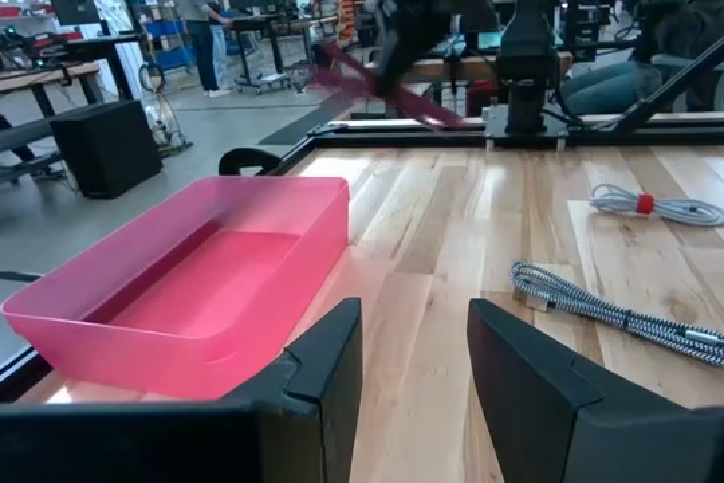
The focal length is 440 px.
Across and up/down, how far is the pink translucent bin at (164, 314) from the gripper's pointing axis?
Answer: left: 0.206 m / down: 0.131 m
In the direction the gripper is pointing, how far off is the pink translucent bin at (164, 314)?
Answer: 0.238 m
